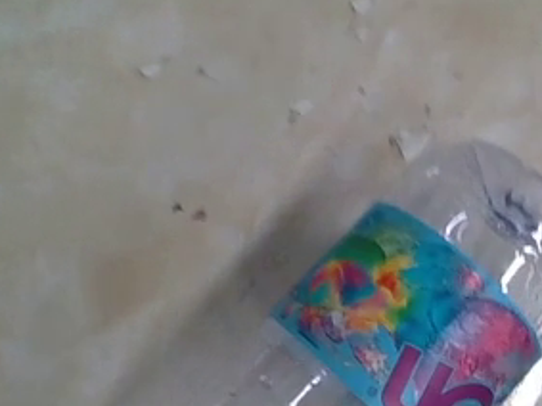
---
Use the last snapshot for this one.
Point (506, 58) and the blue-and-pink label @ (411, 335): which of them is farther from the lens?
point (506, 58)
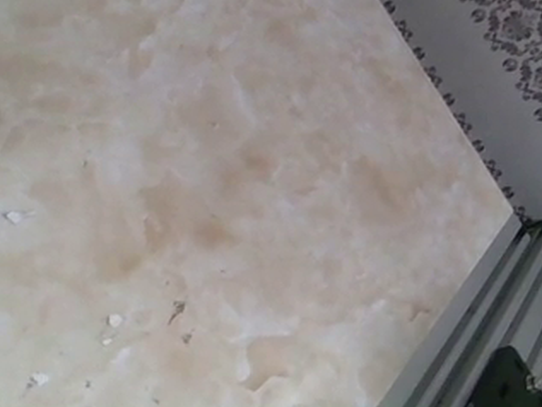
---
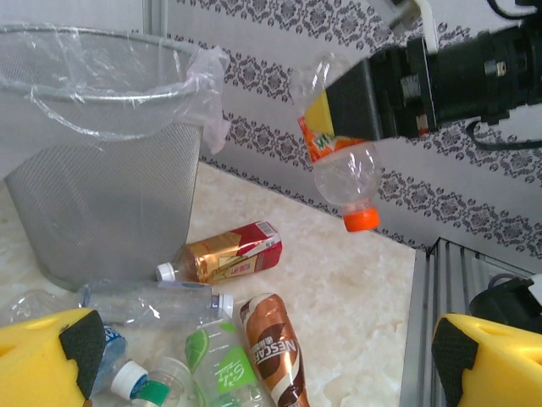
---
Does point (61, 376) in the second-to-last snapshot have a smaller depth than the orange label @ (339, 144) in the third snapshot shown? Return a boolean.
false
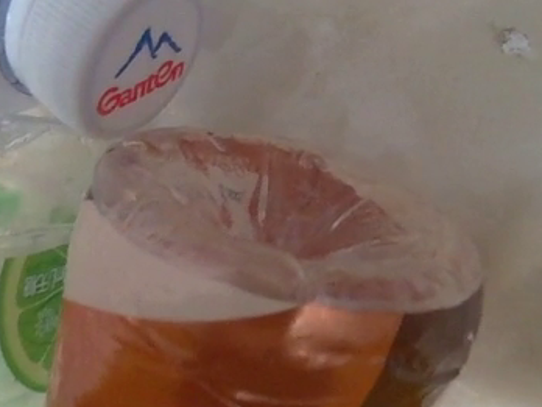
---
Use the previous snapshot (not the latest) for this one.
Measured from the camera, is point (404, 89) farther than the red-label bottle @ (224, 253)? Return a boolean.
false
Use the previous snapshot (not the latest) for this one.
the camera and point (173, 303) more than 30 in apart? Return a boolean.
false
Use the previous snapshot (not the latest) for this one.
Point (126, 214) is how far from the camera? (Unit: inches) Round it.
15 in
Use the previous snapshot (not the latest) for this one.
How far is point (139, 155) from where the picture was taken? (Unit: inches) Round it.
13 in
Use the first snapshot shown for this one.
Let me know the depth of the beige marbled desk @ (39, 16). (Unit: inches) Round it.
11 in
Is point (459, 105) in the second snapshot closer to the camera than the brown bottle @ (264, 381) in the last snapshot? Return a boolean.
false
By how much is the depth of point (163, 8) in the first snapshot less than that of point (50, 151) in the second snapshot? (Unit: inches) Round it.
3 in
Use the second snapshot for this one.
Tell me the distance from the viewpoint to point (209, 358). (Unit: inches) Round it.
15 in
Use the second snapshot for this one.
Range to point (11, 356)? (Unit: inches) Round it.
12 in
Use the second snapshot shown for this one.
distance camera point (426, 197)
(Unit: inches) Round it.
22 in
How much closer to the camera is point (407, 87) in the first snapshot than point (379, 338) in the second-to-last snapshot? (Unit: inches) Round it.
7 in
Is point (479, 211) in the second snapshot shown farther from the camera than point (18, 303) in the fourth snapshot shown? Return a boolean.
true
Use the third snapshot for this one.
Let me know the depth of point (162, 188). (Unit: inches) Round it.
15 in
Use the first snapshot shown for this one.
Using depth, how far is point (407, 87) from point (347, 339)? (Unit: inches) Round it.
5 in
